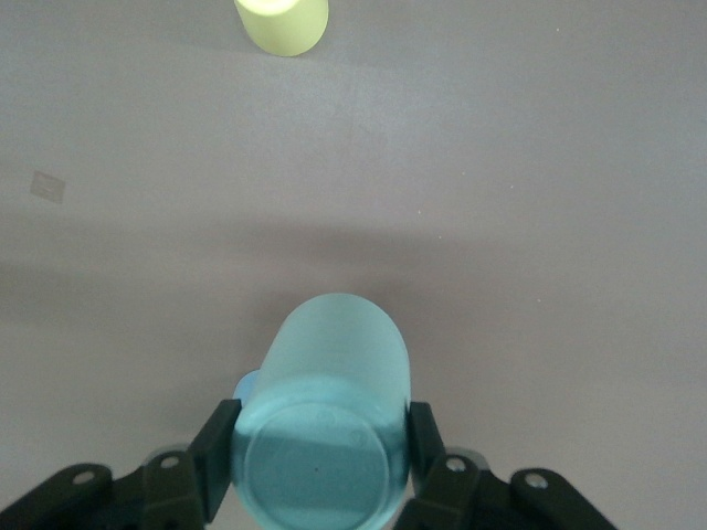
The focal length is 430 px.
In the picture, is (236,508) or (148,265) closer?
(148,265)

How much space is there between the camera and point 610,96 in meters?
0.387

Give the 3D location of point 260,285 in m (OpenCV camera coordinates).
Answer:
(-0.096, 0.019, 0.428)

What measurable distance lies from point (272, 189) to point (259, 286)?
0.320 ft

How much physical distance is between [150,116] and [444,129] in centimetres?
26.9

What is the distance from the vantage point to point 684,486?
49.0 cm

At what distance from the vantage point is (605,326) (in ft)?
1.447

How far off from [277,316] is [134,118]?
228 mm

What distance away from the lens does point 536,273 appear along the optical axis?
16.80 inches

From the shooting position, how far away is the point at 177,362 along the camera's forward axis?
44.8 centimetres

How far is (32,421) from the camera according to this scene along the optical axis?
46.2 cm

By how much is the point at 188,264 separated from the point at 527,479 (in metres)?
0.384

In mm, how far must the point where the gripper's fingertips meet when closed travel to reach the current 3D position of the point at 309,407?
42

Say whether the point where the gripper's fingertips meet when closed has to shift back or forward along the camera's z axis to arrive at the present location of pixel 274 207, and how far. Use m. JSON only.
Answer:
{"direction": "forward", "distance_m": 0.245}

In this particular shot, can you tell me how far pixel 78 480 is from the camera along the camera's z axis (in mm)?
103

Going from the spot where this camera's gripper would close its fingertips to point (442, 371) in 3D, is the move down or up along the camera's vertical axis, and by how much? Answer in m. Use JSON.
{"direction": "down", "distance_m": 0.051}

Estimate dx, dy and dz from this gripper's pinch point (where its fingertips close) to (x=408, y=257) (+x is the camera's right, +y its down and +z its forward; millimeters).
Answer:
(62, -69, 258)

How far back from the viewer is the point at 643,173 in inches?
15.90

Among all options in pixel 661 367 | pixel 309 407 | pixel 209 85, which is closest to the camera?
pixel 309 407

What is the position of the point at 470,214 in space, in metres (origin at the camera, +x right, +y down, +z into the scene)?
(0.110, -0.050, 0.412)

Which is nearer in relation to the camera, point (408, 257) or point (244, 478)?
point (244, 478)

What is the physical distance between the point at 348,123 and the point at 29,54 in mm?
287

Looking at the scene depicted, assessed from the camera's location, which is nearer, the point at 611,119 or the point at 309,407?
the point at 309,407

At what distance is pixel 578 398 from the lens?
0.461 metres

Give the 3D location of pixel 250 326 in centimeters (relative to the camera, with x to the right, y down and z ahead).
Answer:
(-10.9, 6.1, 43.8)

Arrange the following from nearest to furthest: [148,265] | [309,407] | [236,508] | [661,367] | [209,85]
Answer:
[309,407] → [209,85] → [148,265] → [661,367] → [236,508]

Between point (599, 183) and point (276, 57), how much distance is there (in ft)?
1.057
